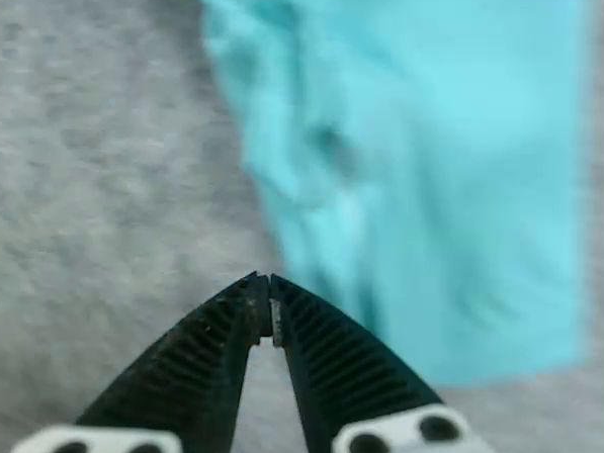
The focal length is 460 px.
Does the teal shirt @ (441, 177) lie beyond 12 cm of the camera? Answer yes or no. Yes
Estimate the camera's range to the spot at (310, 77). About 15.0 cm
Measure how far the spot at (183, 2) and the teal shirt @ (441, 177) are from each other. About 10.5 cm
